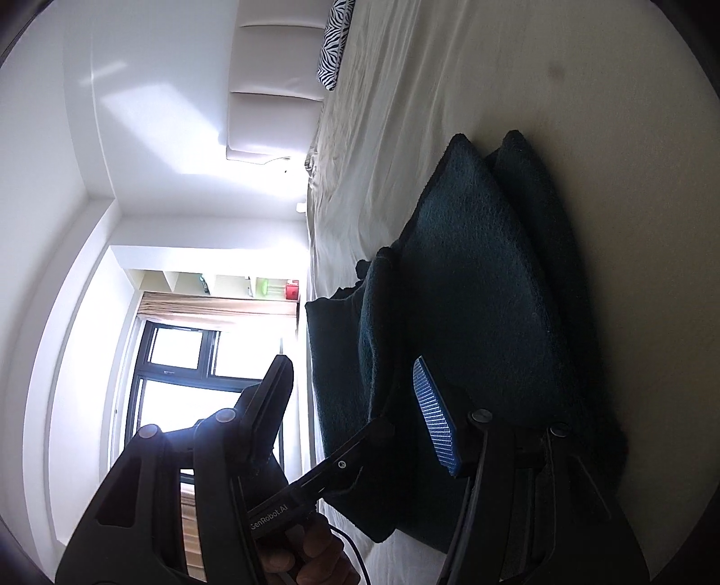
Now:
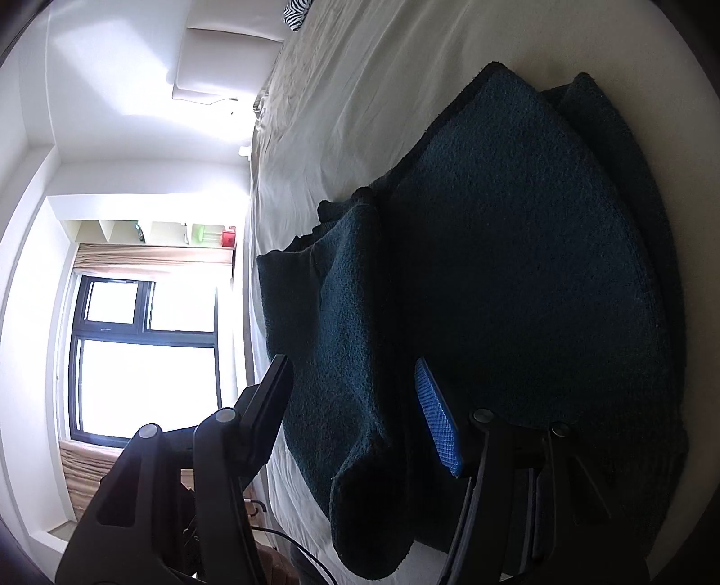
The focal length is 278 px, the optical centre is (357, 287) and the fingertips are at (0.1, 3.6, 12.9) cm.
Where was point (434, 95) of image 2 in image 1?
[427, 164]
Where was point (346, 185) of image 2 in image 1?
[376, 246]
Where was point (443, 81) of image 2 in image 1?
[431, 151]
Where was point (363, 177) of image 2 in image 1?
[387, 240]
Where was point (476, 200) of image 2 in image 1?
[447, 255]
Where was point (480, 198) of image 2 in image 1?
[449, 253]
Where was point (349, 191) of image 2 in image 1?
[377, 251]
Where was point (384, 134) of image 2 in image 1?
[401, 198]
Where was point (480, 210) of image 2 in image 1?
[449, 262]
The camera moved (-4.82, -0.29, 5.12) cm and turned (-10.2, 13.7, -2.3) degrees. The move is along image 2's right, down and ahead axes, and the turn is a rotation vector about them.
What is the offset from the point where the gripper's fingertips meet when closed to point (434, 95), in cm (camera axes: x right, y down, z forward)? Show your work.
Match in image 1: (427, 164)
Lens distortion: too large to triangulate
Estimated depth ≈ 19.5 cm
Right of the camera ≈ 6.8 cm
Down from the camera ≈ -17.0 cm
From the fingertips = (right, down, depth) − fingertips = (6.8, -17.0, 19.5) − (0.1, 3.6, 12.9) = (6.7, -20.6, 6.6) cm
Would closing now pinch that exact spot? no
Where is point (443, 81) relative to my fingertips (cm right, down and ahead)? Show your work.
Match in image 1: (431, 151)
Lens distortion: too large to triangulate
Estimated depth ≈ 18.4 cm
Right of the camera ≈ 7.5 cm
Down from the camera ≈ -18.0 cm
From the fingertips = (right, down, depth) − fingertips = (7.5, -18.0, 18.4) − (0.1, 3.6, 12.9) = (7.4, -21.6, 5.5) cm
Would closing now pinch that exact spot? no
